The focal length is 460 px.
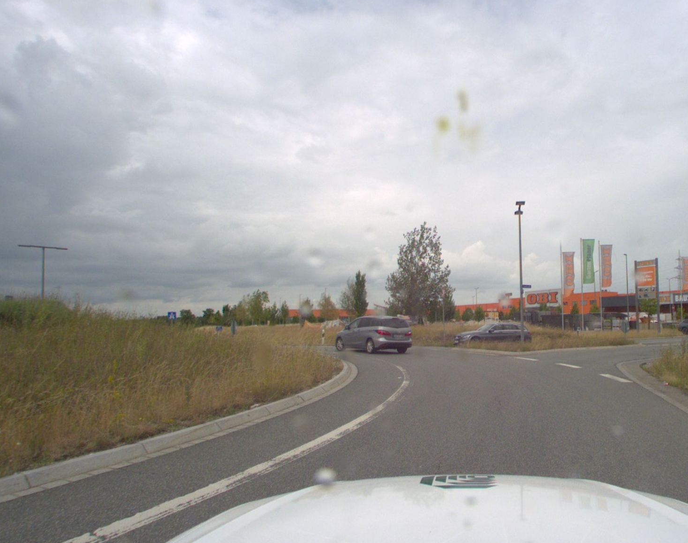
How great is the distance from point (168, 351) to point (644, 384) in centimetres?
1117

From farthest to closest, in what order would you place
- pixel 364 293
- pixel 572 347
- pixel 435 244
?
pixel 364 293 > pixel 435 244 > pixel 572 347

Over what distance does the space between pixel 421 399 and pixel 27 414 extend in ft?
18.0

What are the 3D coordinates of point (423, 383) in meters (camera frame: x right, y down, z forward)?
(1.81, 2.47, 9.97)

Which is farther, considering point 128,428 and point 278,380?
point 278,380

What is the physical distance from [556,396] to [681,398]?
2225mm

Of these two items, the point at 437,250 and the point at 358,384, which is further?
the point at 437,250

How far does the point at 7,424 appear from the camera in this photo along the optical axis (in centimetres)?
645

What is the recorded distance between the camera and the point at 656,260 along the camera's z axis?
37.6 meters

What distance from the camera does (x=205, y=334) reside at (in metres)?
14.5

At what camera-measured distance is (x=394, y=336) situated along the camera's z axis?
18.4 meters

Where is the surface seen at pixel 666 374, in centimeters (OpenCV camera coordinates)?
(732, 230, 895)

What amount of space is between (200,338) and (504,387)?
8.53 meters

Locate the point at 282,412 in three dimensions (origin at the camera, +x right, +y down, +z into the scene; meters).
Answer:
(-0.88, 2.18, 7.39)

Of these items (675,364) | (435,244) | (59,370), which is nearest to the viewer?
(59,370)

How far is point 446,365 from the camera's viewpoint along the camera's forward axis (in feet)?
44.5

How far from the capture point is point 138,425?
6.18 metres

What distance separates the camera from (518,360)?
14695 mm

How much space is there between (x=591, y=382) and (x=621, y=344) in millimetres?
16375

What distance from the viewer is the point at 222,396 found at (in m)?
7.94

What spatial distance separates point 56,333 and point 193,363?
469cm

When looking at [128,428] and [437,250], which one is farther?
[437,250]

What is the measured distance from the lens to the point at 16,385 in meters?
7.47
